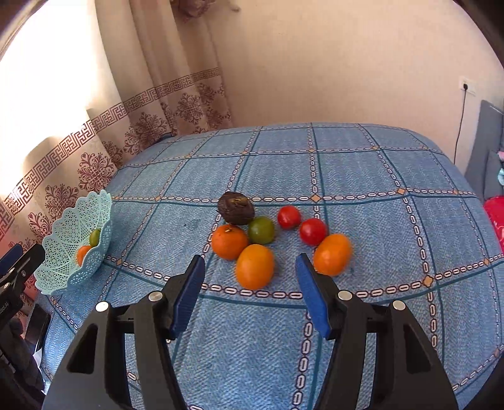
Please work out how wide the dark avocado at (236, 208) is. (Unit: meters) 0.040 m.
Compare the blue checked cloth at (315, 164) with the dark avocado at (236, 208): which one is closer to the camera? The dark avocado.
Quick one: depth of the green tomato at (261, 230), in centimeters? 20.2 cm.
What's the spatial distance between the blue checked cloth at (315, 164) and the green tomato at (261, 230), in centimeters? 16.0 cm.
